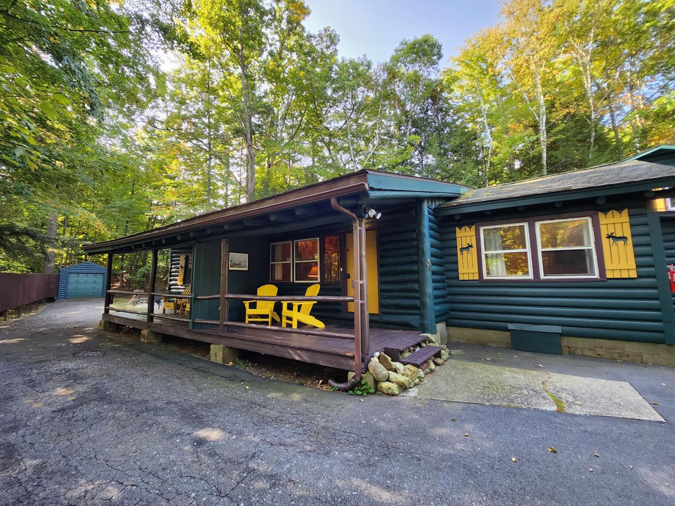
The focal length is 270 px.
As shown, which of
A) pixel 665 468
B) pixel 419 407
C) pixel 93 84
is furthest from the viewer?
pixel 93 84

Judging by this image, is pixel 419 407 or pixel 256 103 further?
pixel 256 103

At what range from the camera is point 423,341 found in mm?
4527

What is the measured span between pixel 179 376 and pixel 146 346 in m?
2.79

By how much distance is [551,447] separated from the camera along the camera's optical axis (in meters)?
2.21

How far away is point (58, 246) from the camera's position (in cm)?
1121

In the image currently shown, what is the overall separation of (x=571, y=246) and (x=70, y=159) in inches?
482

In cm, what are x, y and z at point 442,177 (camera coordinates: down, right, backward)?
(-431, 599, -1533)

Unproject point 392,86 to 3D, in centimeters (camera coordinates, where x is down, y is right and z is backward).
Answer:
(-935, 307, -1511)

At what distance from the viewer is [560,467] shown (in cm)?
198

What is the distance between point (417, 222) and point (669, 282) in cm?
382

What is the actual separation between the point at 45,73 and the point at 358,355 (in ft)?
27.1

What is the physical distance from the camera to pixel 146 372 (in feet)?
14.4

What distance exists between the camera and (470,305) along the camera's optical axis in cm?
556

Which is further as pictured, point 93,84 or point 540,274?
point 93,84

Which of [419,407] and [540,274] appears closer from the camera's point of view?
[419,407]

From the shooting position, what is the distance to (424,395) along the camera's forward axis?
3258 millimetres

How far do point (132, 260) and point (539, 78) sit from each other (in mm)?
29909

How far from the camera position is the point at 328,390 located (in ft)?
11.7

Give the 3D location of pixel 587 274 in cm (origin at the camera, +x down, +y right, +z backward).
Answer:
(38, 431, -466)

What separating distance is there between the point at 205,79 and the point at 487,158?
15.6 m

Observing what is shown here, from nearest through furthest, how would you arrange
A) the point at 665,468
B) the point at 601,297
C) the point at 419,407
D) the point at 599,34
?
the point at 665,468 < the point at 419,407 < the point at 601,297 < the point at 599,34

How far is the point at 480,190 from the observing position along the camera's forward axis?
6910 millimetres
